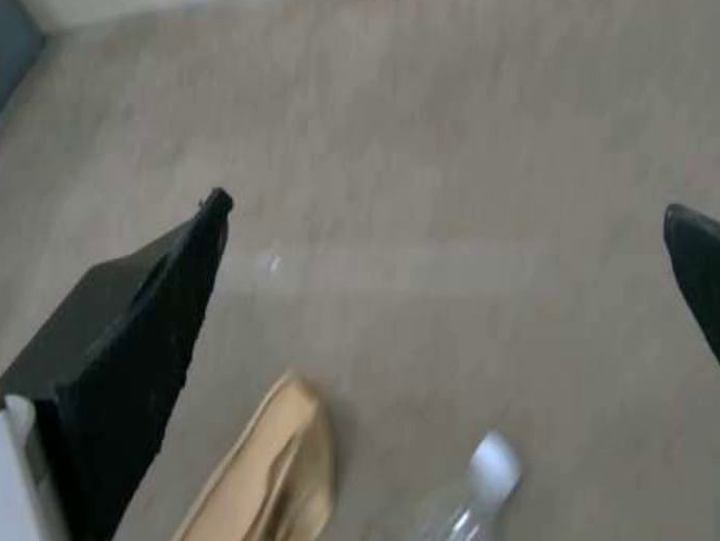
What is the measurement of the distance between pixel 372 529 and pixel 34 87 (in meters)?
0.879

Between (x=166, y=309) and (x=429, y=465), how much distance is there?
330 millimetres

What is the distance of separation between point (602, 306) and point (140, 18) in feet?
2.812

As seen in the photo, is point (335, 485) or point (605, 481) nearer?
point (605, 481)

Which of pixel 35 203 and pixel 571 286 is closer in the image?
pixel 571 286

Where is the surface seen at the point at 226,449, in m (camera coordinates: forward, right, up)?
(0.467, -0.113, -0.116)

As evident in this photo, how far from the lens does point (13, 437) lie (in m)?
0.069

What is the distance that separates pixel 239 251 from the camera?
0.582 metres

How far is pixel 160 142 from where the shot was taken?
733mm

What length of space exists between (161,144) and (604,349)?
0.598m

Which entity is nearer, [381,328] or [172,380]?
[172,380]

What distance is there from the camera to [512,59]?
22.83 inches

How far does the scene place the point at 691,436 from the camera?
34.1cm

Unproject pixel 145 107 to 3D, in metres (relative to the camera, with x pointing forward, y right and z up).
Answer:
(0.789, -0.313, 0.181)

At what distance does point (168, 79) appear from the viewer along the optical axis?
2.654ft

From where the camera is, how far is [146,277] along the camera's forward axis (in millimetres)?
96

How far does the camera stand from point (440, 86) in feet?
1.965

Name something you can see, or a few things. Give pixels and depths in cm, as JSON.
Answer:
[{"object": "bottle", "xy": [473, 492], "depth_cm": 36.7}, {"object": "bag", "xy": [262, 484], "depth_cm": 38.1}]
